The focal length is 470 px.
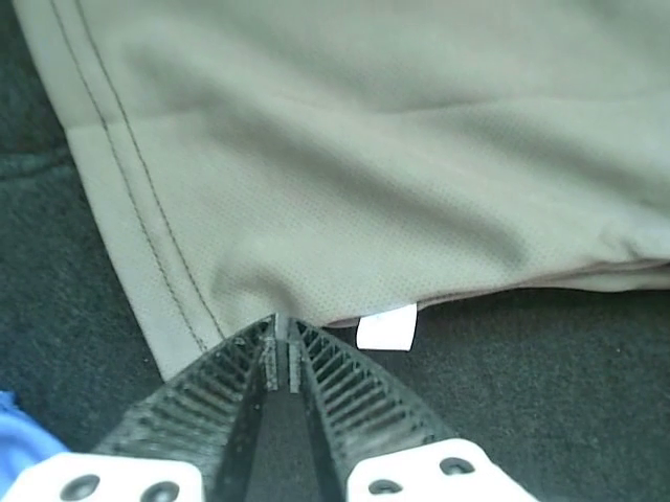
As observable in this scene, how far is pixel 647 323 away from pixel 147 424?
17.1 cm

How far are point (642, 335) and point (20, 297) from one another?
0.752 ft

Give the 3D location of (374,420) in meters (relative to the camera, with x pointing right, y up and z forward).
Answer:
(0.010, -0.034, 0.091)

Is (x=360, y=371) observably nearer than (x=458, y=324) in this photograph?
Yes

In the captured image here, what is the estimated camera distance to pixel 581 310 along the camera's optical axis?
174 millimetres

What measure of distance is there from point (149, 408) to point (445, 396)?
120 millimetres

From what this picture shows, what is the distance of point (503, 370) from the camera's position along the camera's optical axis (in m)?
0.18

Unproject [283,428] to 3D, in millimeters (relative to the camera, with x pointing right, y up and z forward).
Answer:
(-14, -67, 172)

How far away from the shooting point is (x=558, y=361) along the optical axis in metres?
0.17

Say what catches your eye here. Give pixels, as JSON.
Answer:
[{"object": "small white label", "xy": [386, 329]}]

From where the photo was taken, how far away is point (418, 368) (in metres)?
0.18

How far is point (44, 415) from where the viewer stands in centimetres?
17.7

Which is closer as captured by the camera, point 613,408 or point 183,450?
point 183,450

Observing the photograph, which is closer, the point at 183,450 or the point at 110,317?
the point at 183,450

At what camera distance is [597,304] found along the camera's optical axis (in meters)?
0.17

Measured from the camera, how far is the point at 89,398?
175mm

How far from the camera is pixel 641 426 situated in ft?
0.56
